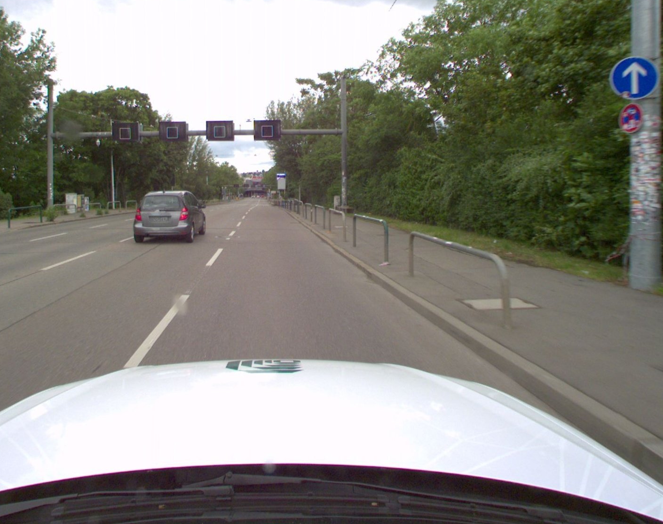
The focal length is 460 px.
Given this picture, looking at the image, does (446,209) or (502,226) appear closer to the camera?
(502,226)

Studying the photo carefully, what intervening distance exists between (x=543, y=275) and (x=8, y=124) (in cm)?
3101

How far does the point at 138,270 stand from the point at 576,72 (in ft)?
32.4

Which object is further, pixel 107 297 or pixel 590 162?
pixel 590 162

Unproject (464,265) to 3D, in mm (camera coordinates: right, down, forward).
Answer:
(2393, -13, 9203)

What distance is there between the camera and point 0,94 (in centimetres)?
2515

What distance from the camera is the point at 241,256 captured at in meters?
10.9

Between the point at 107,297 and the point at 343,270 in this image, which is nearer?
the point at 107,297

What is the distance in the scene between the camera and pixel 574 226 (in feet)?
32.9

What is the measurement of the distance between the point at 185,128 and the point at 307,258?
70.0 ft

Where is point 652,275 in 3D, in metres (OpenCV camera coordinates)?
(4.91, 0.12, 8.22)

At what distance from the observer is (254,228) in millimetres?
18992

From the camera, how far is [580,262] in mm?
9467

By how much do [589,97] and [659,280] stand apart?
3.33m

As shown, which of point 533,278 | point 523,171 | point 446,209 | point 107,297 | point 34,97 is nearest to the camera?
point 107,297

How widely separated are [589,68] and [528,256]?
4032mm

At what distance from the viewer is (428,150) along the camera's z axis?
18898 millimetres

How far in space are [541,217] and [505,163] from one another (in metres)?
1.49

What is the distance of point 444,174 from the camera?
15698 mm

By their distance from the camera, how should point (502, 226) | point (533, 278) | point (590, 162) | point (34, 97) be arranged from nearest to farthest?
1. point (533, 278)
2. point (590, 162)
3. point (502, 226)
4. point (34, 97)

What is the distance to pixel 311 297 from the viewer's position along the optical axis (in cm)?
688

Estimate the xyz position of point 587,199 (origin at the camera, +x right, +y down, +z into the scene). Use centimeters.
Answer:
(462, -123, 929)

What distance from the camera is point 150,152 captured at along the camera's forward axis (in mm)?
41631
